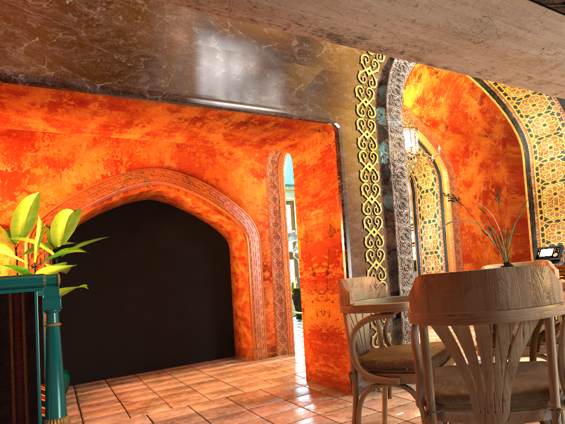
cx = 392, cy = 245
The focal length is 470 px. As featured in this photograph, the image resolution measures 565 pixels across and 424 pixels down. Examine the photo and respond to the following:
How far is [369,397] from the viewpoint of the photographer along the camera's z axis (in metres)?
4.53

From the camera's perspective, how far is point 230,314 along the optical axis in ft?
25.9

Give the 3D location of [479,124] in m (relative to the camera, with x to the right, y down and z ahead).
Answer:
(1.85, -2.75, 10.67)

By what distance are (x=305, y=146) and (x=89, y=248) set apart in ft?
12.8

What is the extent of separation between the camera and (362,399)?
2.87 m

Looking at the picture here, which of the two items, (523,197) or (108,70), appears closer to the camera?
(108,70)

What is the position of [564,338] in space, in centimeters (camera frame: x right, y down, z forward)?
(70, 38, 192)

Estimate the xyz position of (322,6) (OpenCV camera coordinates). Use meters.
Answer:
(-0.36, -1.12, 2.21)

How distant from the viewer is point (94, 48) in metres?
3.54

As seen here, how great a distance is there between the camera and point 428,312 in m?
1.94

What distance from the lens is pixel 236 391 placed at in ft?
17.3

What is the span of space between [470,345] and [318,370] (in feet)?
12.1

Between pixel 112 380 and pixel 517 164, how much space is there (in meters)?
9.23

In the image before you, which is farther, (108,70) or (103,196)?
(103,196)

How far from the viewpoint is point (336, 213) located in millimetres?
4798

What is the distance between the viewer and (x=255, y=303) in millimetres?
7305

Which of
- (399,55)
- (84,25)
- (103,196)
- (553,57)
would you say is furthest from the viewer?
(103,196)

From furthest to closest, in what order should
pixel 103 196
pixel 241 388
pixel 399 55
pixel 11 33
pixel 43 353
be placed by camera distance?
pixel 103 196 > pixel 241 388 > pixel 43 353 > pixel 11 33 > pixel 399 55

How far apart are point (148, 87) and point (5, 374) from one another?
243 cm

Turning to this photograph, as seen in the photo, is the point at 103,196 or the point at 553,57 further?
the point at 103,196

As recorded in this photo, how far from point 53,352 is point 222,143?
3.20 m

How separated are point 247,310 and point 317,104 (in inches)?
154

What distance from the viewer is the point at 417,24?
2447 mm
